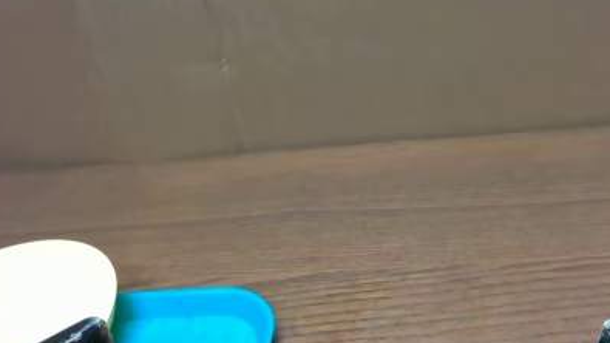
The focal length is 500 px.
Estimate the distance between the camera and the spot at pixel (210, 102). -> 63 centimeters
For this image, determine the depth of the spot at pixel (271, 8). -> 56 centimeters
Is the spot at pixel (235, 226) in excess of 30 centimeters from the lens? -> yes
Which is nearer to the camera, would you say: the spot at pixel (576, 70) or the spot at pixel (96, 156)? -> the spot at pixel (576, 70)
